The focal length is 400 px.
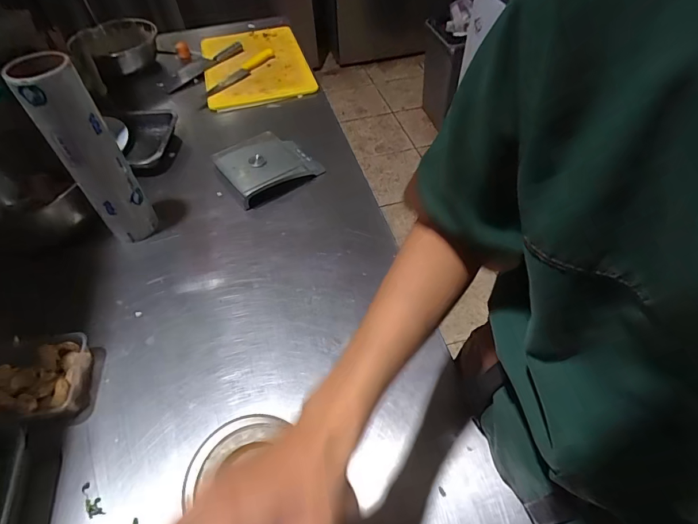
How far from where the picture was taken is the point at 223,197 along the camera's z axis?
0.830 meters

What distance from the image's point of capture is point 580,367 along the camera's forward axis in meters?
0.293

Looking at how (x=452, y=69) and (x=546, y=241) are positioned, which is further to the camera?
(x=452, y=69)

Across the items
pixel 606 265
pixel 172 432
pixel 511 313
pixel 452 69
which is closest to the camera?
pixel 606 265

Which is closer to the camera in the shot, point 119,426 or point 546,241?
point 546,241

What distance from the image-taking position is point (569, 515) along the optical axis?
1.234 ft

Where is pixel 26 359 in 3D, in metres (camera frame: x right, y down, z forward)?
(-0.481, 0.145, 0.581)

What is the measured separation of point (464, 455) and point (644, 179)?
425 millimetres

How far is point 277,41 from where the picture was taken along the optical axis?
4.145 feet

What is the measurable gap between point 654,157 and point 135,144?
108.1 centimetres

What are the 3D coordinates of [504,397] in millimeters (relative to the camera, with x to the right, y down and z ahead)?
(163, 143, 419)

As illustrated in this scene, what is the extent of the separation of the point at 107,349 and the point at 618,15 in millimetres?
694

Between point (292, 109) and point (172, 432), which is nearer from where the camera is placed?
point (172, 432)

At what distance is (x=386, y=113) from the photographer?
8.721 ft

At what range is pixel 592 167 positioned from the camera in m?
0.195

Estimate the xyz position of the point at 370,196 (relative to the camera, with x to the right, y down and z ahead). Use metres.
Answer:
(0.045, -0.140, 0.849)

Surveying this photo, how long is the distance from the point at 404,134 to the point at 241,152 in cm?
182.1

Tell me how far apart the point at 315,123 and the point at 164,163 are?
45.1 centimetres

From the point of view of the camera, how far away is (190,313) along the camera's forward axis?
0.654 meters

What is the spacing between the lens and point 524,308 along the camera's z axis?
37.7cm

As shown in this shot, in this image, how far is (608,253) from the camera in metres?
0.218

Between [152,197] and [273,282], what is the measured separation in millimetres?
352

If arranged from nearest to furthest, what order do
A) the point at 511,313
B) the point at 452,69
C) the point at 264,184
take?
the point at 511,313, the point at 264,184, the point at 452,69
